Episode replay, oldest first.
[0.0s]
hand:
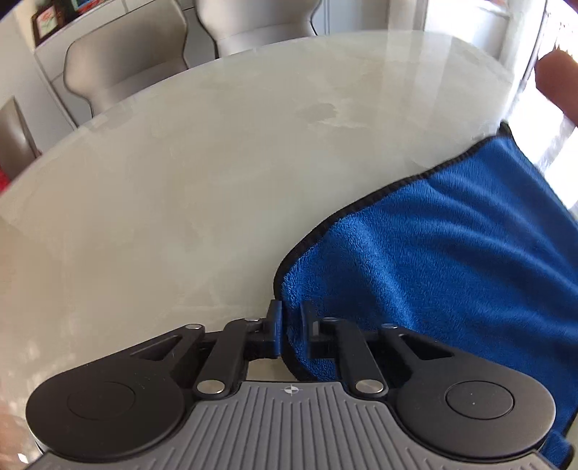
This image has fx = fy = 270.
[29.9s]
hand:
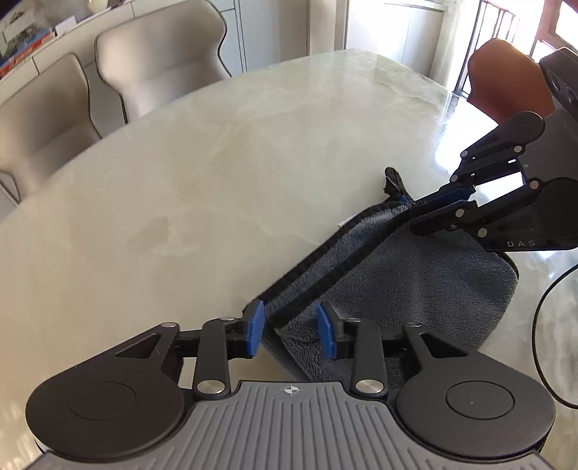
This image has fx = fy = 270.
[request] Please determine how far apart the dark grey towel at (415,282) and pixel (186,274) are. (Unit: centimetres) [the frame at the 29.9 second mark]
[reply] 18.1 centimeters
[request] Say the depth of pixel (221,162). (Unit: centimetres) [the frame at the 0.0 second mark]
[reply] 22.6 centimeters
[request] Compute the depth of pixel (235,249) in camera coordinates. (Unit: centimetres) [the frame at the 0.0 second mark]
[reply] 18.4 centimeters
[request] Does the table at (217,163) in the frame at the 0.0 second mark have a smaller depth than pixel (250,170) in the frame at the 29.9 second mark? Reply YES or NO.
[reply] YES
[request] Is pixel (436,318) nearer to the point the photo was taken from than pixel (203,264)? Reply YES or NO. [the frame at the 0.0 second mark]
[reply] YES
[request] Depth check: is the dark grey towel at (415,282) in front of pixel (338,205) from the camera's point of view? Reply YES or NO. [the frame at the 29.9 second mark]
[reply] YES
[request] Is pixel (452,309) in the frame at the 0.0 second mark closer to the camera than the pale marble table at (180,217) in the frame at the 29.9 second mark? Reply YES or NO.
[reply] YES
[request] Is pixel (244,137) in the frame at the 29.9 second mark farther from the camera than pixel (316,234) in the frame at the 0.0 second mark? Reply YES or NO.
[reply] YES
